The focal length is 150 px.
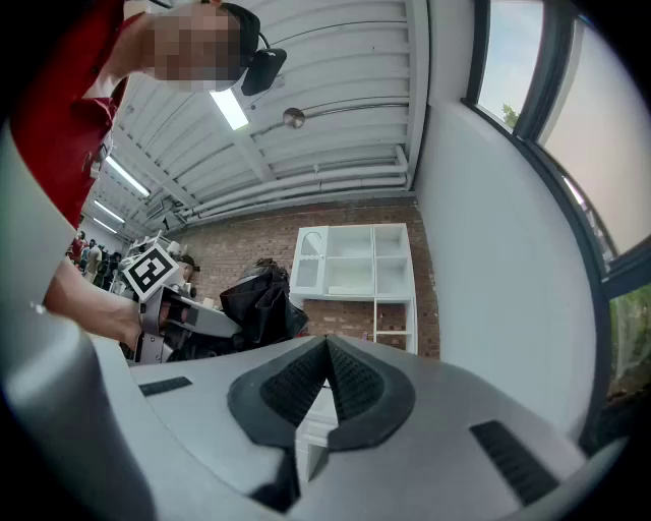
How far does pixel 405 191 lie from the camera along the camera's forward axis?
1.836 m

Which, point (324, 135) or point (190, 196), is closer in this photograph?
point (324, 135)

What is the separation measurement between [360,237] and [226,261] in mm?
1953

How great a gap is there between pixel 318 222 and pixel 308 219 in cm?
16.3

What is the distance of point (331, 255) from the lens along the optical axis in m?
1.464

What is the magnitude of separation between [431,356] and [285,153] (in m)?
2.796

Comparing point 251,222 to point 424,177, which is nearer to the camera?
point 424,177

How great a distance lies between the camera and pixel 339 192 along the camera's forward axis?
1855 millimetres

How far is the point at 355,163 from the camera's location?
1.837 meters

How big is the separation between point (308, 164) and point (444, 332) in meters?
2.454

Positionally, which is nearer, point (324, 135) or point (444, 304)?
point (444, 304)

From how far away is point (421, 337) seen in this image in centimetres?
115.7

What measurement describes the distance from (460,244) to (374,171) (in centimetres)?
110.4

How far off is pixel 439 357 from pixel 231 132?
314.7 cm

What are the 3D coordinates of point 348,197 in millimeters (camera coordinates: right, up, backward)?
(290, 813, -1981)

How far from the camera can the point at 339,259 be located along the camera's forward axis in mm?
1341

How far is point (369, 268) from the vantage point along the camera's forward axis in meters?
1.443

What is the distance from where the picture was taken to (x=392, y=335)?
4.036 feet

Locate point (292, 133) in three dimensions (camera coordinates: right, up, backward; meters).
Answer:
(-0.413, 1.498, -1.533)

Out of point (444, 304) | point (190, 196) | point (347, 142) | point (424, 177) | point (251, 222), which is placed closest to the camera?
point (444, 304)

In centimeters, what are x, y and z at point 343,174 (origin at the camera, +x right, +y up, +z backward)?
(18.1, 92.3, -156.8)

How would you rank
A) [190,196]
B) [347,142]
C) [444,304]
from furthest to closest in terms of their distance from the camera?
[190,196], [347,142], [444,304]

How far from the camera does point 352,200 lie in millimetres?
1969
